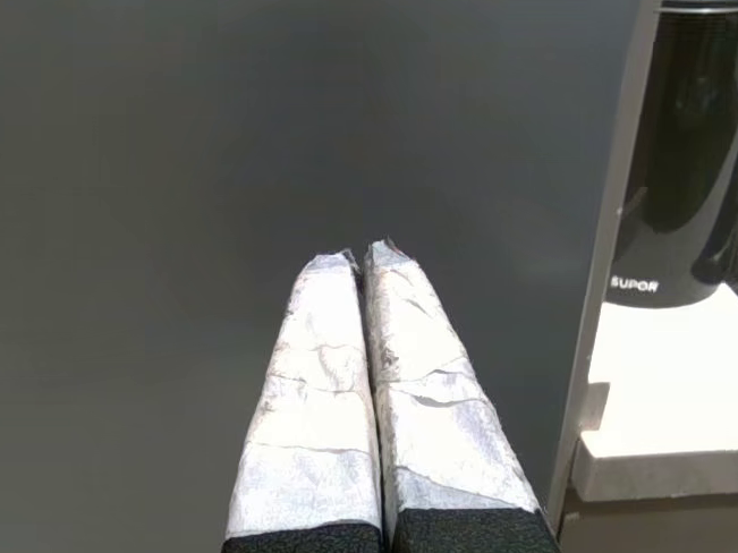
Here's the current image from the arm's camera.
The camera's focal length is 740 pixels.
1. is the point at (166, 24) further away than 10 cm from cam
Return a boolean.
true
2. Tell me by how much the point at (663, 435) is farther from the camera than the point at (27, 503).
15.1 cm
3. From the camera, how far is the point at (197, 142)?
24.9 cm
4. Which would the camera see as farther away: the point at (503, 220) or the point at (501, 14)?
the point at (503, 220)
